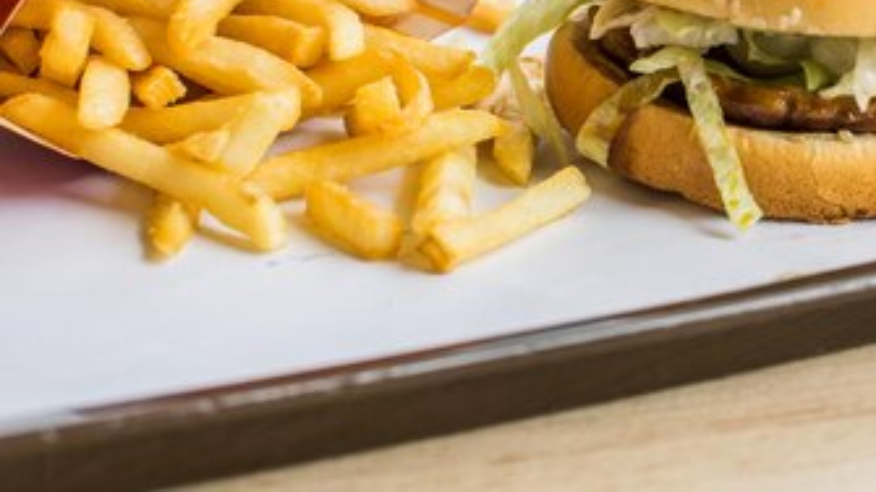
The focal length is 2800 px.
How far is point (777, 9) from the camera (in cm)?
51.3
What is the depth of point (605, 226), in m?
0.505
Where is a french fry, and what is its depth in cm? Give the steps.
Location: (372, 153)
Edges: (249, 181), (498, 121)
Span in the image = sqrt((498 - 249)^2 + (181 - 121)^2) = 256 px
True span ≈ 4.7 cm
Distance from the camera = focal length * true span / span in the image = 2800 * 4.7 / 256 = 51.4 cm
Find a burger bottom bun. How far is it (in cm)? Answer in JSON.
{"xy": [814, 155], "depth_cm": 50.6}
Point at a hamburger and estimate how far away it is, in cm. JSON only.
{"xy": [825, 35], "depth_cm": 51.8}
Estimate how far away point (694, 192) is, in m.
0.512
